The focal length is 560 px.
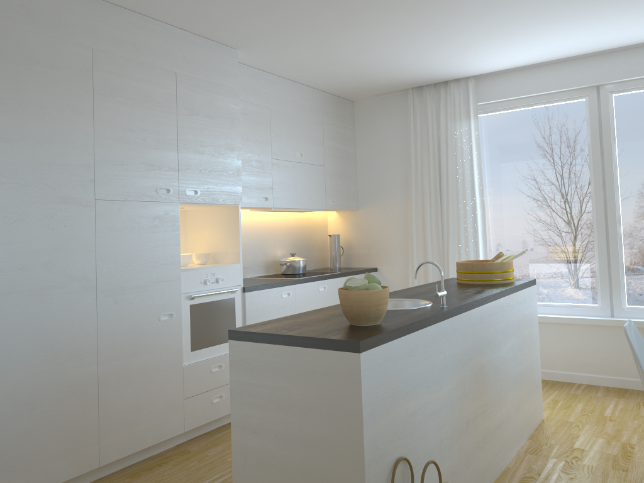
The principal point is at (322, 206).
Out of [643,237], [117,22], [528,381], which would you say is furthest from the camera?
[643,237]

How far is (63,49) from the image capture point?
298cm

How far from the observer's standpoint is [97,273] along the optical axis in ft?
10.1

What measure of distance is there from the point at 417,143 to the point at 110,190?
10.3 feet

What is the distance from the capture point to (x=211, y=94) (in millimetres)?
3880

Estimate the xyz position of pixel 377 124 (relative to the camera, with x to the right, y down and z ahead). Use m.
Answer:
(0.57, -0.85, 5.73)

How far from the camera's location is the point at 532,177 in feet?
16.2

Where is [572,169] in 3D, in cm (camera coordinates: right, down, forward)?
(214, -32, 476)

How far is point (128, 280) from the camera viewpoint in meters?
3.23

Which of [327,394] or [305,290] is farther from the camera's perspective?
[305,290]

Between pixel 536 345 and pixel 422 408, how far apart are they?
1.84m

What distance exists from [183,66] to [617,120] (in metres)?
3.47

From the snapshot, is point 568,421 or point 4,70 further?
point 568,421

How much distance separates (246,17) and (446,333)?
7.54ft

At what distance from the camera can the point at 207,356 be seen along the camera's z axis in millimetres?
3730

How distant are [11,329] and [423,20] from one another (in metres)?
3.01

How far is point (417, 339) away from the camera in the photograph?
222cm

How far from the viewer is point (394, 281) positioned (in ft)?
18.3

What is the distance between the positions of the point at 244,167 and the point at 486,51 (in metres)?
2.12

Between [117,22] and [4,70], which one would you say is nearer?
[4,70]

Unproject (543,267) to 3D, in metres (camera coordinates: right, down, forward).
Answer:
(1.94, 0.54, 4.88)

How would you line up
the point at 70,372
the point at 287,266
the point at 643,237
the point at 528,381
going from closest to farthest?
the point at 70,372 < the point at 528,381 < the point at 643,237 < the point at 287,266

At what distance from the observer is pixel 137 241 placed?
3297 millimetres
